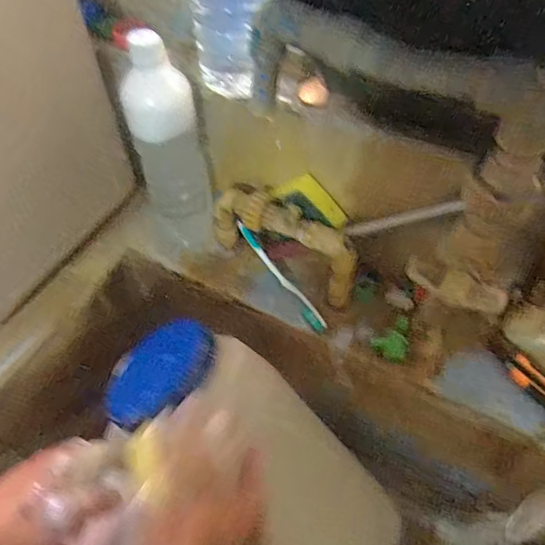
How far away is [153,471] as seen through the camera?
36.2 centimetres

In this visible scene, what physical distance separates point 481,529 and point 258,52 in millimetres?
675

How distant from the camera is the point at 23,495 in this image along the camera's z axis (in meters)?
0.339

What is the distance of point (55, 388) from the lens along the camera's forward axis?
1.899ft

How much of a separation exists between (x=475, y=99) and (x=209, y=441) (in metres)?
0.316

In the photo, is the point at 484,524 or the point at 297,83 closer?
the point at 297,83

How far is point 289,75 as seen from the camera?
48.8 centimetres

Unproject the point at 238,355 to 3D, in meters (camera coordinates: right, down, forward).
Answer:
(-0.033, 0.080, 0.444)

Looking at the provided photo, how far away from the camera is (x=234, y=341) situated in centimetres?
45.4

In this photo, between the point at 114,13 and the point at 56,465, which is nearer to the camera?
the point at 56,465

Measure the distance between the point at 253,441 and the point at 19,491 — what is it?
0.180 meters

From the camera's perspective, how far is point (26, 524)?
32.6cm

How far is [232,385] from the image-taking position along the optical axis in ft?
1.362

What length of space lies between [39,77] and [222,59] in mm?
190

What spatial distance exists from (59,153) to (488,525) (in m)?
0.749

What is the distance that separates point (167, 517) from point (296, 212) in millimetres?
322

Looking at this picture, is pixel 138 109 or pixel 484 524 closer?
pixel 138 109

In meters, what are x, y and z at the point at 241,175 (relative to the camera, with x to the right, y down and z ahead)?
(-0.040, -0.127, 0.609)

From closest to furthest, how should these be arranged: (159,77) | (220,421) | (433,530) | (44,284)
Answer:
1. (220,421)
2. (159,77)
3. (44,284)
4. (433,530)

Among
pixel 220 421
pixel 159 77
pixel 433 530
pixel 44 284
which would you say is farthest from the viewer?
pixel 433 530

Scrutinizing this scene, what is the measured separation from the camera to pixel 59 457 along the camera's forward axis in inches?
14.91

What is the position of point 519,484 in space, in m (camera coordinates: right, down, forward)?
(0.345, 0.297, 0.632)

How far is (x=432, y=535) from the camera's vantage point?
25.39 inches
